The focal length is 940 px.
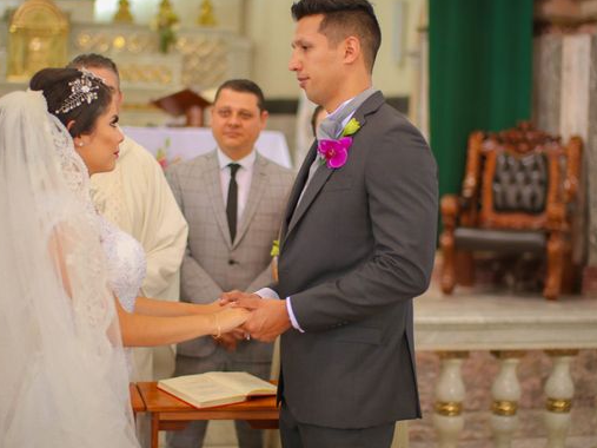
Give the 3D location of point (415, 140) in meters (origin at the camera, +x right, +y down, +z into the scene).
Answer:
(0.31, -0.22, 2.54)

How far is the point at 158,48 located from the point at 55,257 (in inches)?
290

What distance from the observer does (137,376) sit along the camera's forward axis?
12.2 ft

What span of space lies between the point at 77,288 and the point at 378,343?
0.83m

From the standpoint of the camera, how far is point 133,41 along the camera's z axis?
31.4 ft

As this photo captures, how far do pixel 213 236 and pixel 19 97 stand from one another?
1.44m

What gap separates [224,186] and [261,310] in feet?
4.70

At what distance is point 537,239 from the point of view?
274 inches

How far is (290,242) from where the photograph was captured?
2672 millimetres

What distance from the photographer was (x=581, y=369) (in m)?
5.79

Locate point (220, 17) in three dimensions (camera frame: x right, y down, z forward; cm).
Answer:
(-95, -252, 1141)

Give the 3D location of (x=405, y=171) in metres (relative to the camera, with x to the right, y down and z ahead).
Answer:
(0.28, -0.14, 2.48)

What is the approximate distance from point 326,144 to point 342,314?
472mm

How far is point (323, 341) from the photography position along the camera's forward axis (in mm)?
2603

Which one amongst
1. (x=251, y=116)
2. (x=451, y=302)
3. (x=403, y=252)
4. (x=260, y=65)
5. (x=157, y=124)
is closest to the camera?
(x=403, y=252)

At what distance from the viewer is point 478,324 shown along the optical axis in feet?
14.4

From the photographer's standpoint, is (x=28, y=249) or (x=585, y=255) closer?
(x=28, y=249)

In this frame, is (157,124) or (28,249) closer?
(28,249)

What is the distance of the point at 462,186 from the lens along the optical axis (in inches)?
302

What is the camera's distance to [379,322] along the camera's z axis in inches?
102

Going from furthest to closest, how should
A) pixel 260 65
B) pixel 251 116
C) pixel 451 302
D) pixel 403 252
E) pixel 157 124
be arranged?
pixel 260 65
pixel 157 124
pixel 451 302
pixel 251 116
pixel 403 252

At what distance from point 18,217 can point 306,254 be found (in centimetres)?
78

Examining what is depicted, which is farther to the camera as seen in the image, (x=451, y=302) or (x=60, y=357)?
(x=451, y=302)
